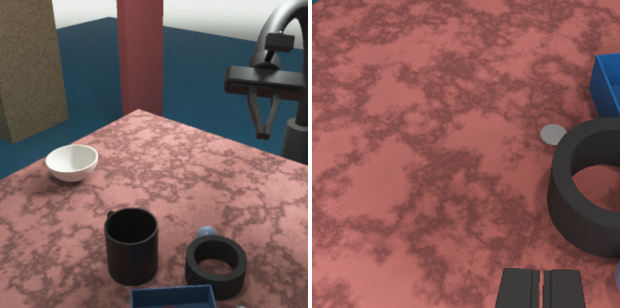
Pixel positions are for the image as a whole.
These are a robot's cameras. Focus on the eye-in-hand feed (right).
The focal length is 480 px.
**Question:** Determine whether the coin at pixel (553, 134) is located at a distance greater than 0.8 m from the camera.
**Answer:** no

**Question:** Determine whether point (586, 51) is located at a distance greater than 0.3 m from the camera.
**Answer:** yes

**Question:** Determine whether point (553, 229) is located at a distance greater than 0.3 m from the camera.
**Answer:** yes

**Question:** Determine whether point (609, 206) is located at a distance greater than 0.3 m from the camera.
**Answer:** yes

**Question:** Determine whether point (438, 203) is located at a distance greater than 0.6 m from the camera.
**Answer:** no

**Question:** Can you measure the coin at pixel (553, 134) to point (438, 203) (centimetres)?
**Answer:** 12.0 cm

